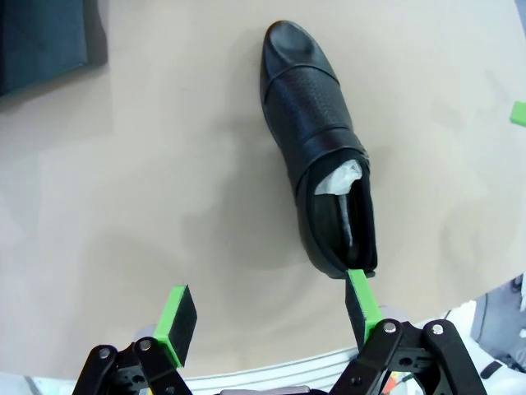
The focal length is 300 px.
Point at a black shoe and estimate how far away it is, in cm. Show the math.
Position in the image: (307, 118)
Endpoints: (285, 160), (358, 138)
Size in the image = √((358 - 285)² + (160 - 138)²) = 76 px
Actual size ≈ 7.0 cm
Depth = focal length · actual size / size in the image = 300 · 7.0 / 76 = 27.6 cm
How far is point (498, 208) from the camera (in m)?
0.390
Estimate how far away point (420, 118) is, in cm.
34.5
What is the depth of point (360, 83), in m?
0.327
